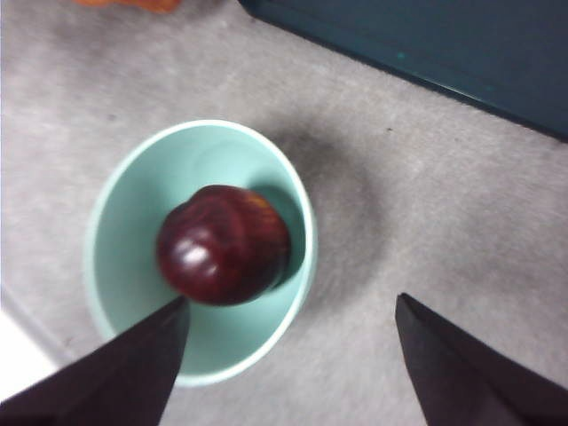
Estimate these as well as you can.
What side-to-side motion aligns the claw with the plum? left by 3.0 centimetres
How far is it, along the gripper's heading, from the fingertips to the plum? 5.0 centimetres
